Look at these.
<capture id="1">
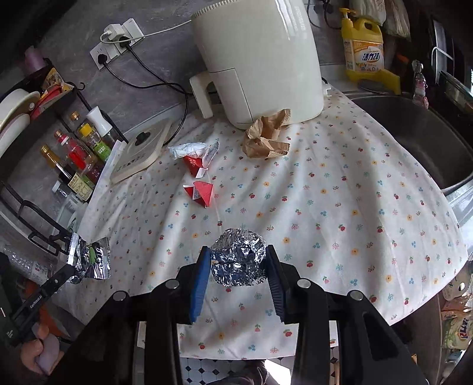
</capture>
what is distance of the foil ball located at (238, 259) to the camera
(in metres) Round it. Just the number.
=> 0.11
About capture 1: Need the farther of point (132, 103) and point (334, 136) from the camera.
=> point (132, 103)
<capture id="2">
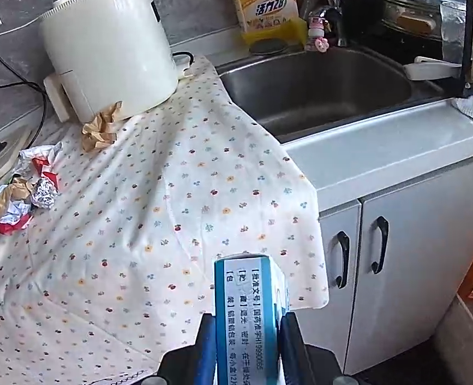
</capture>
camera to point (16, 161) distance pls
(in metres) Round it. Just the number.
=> 0.62
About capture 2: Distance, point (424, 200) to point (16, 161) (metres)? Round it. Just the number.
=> 0.78
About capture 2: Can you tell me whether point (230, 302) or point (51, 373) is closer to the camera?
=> point (230, 302)
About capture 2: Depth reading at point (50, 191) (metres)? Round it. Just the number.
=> 0.44
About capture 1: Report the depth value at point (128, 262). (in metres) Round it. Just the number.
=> 0.25
